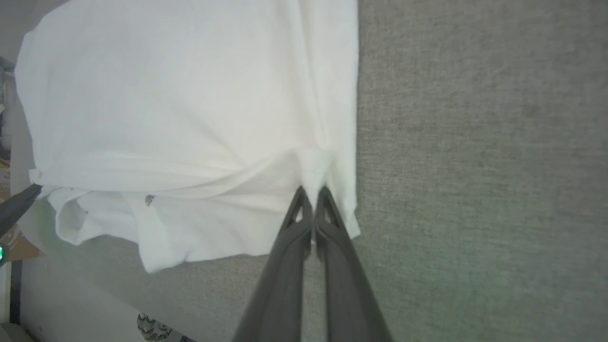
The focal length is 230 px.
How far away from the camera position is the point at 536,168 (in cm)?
6.7

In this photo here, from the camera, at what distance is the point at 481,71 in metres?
0.071

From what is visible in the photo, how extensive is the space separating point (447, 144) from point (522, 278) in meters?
0.049

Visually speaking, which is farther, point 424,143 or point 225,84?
point 225,84

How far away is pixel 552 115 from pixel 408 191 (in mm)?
46

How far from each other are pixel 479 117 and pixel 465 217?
33mm

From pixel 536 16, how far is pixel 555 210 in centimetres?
5.8

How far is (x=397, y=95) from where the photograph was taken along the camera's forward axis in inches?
3.34

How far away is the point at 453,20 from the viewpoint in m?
0.074

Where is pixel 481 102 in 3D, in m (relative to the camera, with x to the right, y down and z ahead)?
(0.056, -0.021, 0.072)

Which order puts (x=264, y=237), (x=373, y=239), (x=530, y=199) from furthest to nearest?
(x=264, y=237) > (x=373, y=239) > (x=530, y=199)

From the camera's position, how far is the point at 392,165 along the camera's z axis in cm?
8.7

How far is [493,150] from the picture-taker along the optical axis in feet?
0.238

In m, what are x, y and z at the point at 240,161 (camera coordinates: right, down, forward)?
(-0.033, -0.004, 0.122)

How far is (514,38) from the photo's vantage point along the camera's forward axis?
0.220ft

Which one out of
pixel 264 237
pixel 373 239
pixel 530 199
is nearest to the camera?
pixel 530 199

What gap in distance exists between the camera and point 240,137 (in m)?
0.122

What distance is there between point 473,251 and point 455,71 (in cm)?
6.0

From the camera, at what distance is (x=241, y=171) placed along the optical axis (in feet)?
0.397

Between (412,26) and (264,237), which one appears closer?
(412,26)

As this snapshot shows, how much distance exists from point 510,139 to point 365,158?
0.045 metres

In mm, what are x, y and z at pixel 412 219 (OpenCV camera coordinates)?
(40, 18, 84)

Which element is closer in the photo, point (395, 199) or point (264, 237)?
point (395, 199)
